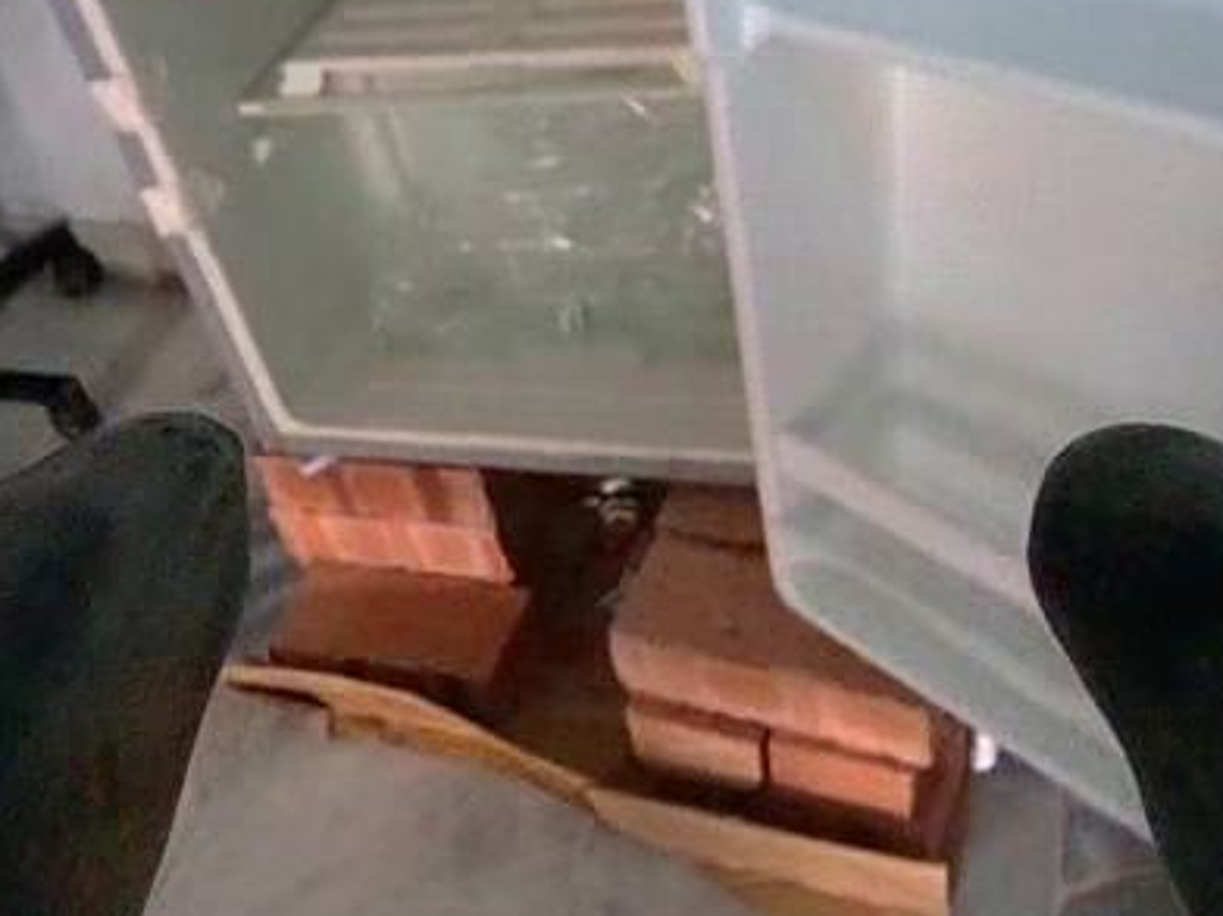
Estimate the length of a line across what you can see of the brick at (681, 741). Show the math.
Actual size: about 9.1 cm
Endpoints: (629, 728), (765, 763)
Apparent size = sqrt((765 - 629)^2 + (763 - 728)^2) = 140 px
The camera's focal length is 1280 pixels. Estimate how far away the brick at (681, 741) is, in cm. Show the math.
Depth = focal length * actual size / apparent size = 1280 * 9.1 / 140 = 83.2 cm
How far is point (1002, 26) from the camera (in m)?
0.41
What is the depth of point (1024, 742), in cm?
56.8
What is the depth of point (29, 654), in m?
0.07
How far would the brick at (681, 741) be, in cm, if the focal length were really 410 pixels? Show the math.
Depth = focal length * actual size / apparent size = 410 * 9.1 / 140 = 26.6 cm
